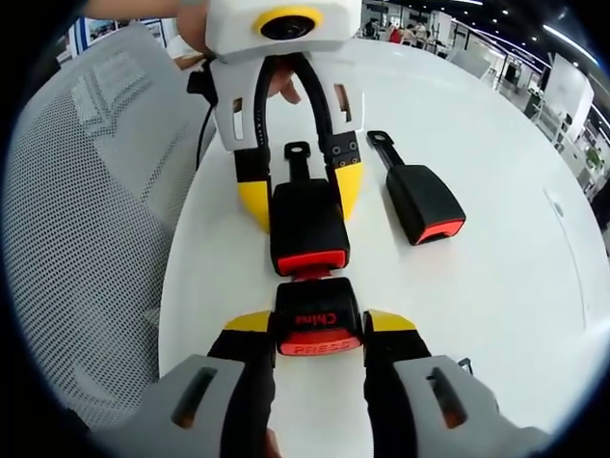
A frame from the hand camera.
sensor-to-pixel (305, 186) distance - 15.5 cm
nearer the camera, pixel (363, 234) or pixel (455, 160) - pixel (363, 234)
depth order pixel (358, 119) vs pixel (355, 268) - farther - pixel (355, 268)
